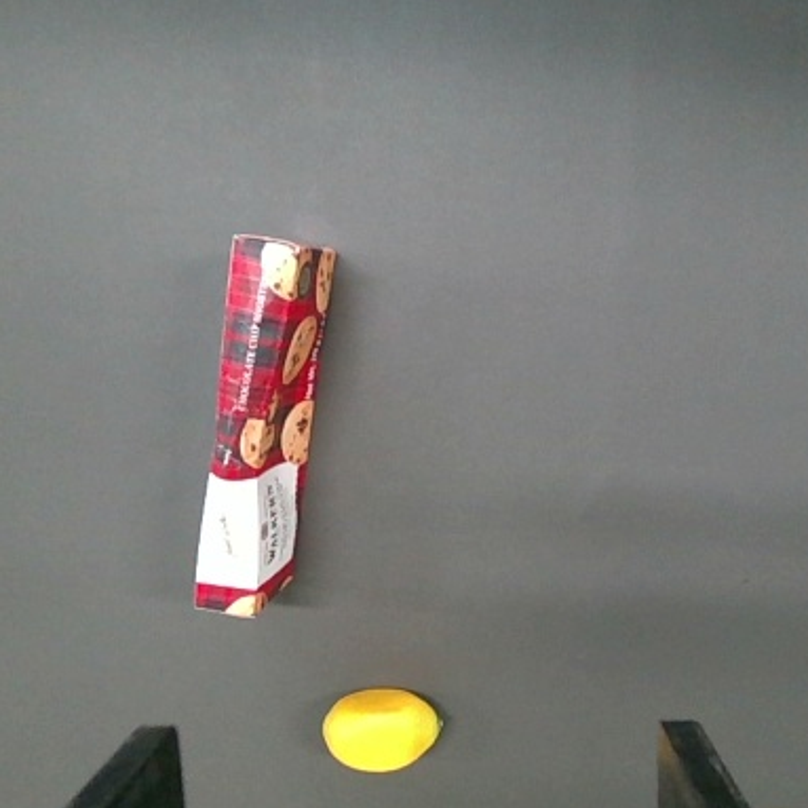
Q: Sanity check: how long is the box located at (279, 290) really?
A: Roughly 22.6cm
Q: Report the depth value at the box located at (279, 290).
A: Roughly 46.3cm
